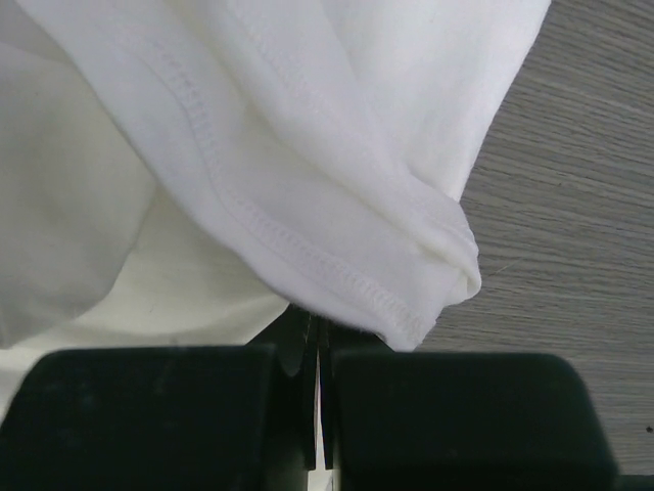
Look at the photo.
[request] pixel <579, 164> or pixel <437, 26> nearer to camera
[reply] pixel <437, 26>
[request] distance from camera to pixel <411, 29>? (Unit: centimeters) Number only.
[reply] 13.5
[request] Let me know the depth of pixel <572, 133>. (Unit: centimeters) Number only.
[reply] 16.2
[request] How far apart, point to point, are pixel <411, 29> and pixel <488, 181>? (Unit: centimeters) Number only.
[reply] 6.6
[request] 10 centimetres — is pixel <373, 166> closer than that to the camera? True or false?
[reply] false
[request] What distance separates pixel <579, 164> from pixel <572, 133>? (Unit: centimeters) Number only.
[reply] 1.4
